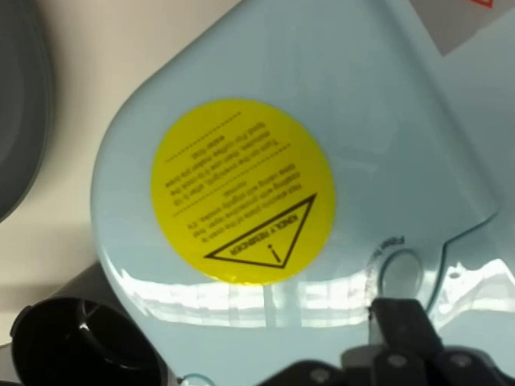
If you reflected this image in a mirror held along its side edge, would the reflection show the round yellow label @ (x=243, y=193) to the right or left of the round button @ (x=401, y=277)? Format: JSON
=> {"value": "right"}
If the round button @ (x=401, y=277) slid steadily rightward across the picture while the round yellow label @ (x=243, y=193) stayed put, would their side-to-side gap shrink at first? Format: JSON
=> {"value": "no"}
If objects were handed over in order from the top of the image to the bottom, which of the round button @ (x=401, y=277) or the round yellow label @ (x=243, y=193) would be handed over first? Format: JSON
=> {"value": "the round yellow label"}
